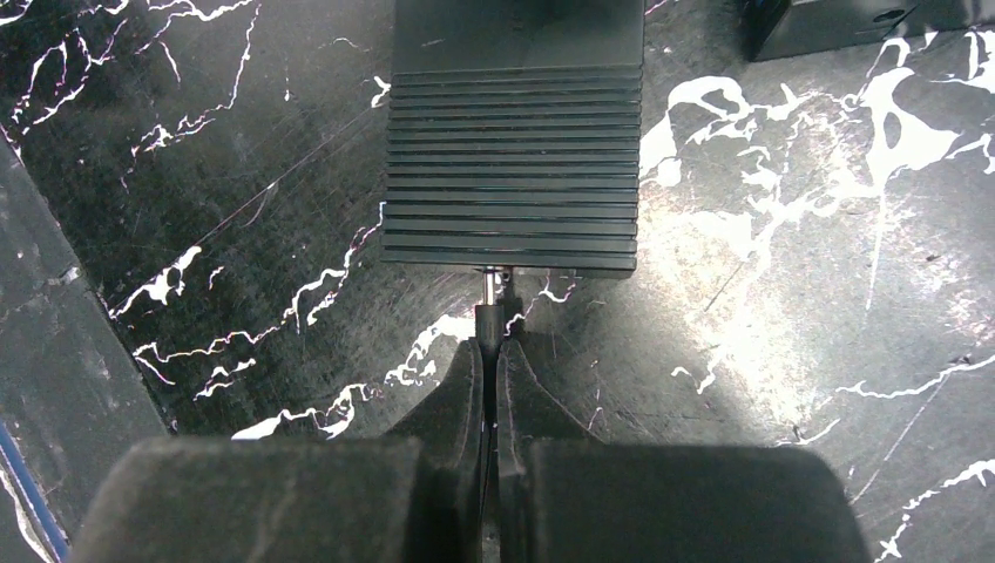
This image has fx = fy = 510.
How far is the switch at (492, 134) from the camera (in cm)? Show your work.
True size ≈ 6.4 cm
Endpoints: (387, 131), (638, 139)
Size in pixels = √((638 − 387)² + (139 − 131)²) = 251 px
Distance from the camera = focal length × true size ÷ size in pixels = 510 × 6.4 ÷ 251 = 13.0 cm
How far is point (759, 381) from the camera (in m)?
0.144
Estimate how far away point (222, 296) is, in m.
0.176
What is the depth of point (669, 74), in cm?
14.8
